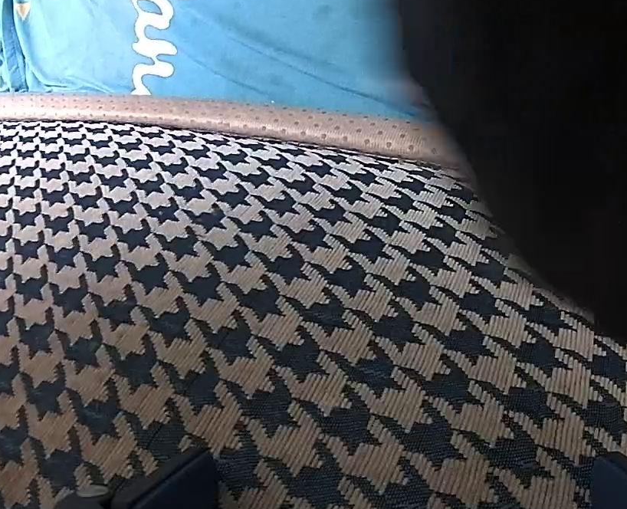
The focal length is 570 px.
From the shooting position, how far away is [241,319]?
0.206m

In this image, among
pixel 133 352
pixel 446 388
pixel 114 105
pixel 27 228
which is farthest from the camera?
pixel 114 105

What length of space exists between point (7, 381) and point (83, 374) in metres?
0.034

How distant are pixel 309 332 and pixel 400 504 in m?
0.075

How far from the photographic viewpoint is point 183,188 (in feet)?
0.963

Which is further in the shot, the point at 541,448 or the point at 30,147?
the point at 30,147

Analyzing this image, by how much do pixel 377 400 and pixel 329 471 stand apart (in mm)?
30

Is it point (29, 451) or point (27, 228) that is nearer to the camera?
point (29, 451)

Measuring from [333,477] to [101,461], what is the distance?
7.2 cm

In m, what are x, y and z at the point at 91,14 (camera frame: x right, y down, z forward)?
(-0.188, -0.199, 0.419)

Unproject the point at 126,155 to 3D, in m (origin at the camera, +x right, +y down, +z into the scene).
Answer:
(-0.116, -0.062, 0.335)

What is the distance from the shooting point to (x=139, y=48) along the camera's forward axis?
0.412m

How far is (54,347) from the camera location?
200 mm

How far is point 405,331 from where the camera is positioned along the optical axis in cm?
19.6

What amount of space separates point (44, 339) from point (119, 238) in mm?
66

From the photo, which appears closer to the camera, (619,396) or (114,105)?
(619,396)

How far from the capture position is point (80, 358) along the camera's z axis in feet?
0.638

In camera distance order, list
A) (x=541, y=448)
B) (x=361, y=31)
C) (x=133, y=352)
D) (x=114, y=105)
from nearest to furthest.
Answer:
(x=541, y=448) → (x=133, y=352) → (x=361, y=31) → (x=114, y=105)

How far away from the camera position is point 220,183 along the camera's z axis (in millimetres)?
296

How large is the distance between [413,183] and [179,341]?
0.155 m

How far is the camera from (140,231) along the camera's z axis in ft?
0.849

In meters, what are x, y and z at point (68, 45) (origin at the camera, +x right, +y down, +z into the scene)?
(-0.211, -0.179, 0.431)

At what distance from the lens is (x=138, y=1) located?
1.321 ft
